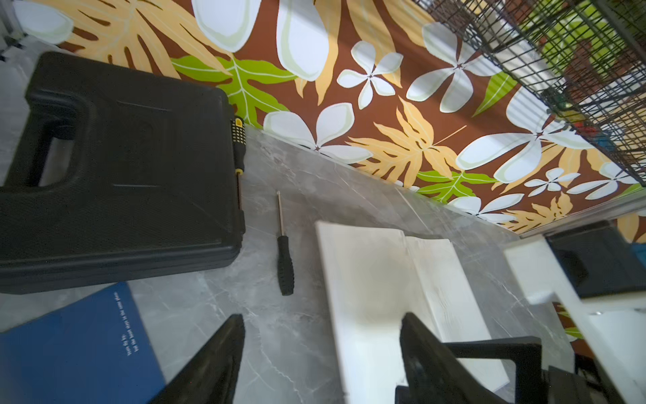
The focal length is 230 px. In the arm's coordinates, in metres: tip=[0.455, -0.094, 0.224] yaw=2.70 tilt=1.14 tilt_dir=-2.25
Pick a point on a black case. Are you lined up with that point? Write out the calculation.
Black case: at (122, 175)
Where the gripper would land, going straight down: (235, 354)
Gap right in the image ≈ -0.144 m
Gap up in the image ≈ 0.129 m
Image right, in the arm's axes = (cos(yaw), sin(yaw)) = (cos(2.70), sin(2.70)) = (-0.904, 0.427)
Image up, in the arm's axes = (-sin(yaw), cos(yaw)) = (-0.427, -0.904)
Move = gap right * image right + gap up * image up = -0.144 * (-0.904, 0.427) + 0.129 * (-0.427, -0.904) = (0.075, -0.178) m
Target = tip + move = (0.455, -0.094) + (0.075, -0.178) = (0.530, -0.272) m
Distance to move = sqrt(0.075^2 + (-0.178)^2) = 0.193 m
Lined up (within 0.02 m)? 0.193 >= 0.02, so no
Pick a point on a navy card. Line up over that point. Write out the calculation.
Navy card: at (70, 349)
Where the gripper would land, going straight down: (235, 354)
Gap right in the image ≈ -0.139 m
Gap up in the image ≈ 0.001 m
Image right, in the arm's axes = (cos(yaw), sin(yaw)) = (cos(2.70), sin(2.70)) = (-0.904, 0.427)
Image up, in the arm's axes = (-sin(yaw), cos(yaw)) = (-0.427, -0.904)
Move = gap right * image right + gap up * image up = -0.139 * (-0.904, 0.427) + 0.001 * (-0.427, -0.904) = (0.125, -0.060) m
Target = tip + move = (0.455, -0.094) + (0.125, -0.060) = (0.580, -0.154) m
Distance to move = sqrt(0.125^2 + (-0.060)^2) = 0.139 m
Lined up already (within 0.02 m)? 0.139 >= 0.02, so no
